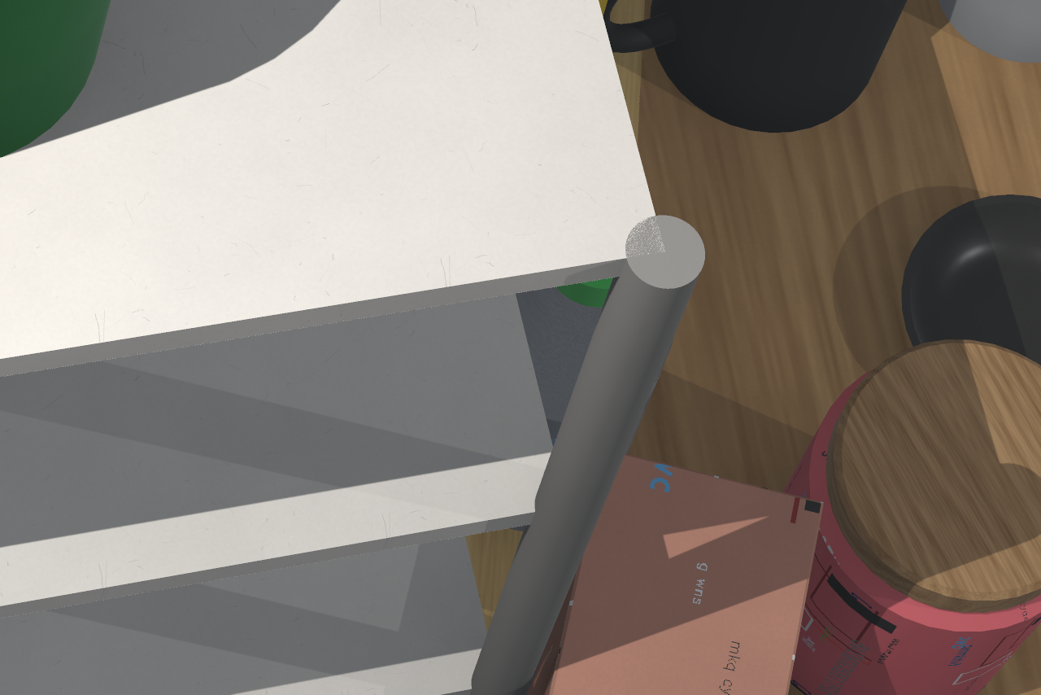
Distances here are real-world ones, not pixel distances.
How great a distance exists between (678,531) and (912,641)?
0.393 feet

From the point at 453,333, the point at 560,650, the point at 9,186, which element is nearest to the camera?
the point at 9,186

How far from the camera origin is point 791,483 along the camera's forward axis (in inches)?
38.00

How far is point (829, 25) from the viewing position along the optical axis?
1.023m

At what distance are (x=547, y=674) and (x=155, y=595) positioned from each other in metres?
0.108

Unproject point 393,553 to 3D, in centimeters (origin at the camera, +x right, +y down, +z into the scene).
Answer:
(-3.5, 5.6, 85.9)

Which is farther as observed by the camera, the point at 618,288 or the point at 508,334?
the point at 508,334

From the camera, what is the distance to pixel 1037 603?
0.921 meters

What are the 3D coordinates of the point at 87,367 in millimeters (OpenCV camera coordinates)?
(-99, 5, 719)

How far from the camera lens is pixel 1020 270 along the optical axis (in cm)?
107.9

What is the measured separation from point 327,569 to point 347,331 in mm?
140

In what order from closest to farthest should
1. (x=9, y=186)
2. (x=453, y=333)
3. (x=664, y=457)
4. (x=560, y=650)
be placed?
1. (x=9, y=186)
2. (x=453, y=333)
3. (x=560, y=650)
4. (x=664, y=457)

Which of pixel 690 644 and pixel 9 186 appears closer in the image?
pixel 9 186

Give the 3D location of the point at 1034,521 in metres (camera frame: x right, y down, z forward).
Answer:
(0.149, 0.050, 0.912)

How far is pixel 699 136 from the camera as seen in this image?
3.574 ft

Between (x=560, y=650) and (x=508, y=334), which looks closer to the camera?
(x=508, y=334)

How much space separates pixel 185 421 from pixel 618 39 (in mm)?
382

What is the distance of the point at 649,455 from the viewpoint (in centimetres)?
104.1

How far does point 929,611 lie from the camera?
915 millimetres

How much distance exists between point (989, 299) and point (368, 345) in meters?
0.396

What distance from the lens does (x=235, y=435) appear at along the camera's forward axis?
71.7cm

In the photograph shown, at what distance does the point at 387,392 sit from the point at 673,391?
335mm

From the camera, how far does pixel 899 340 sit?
3.504 ft
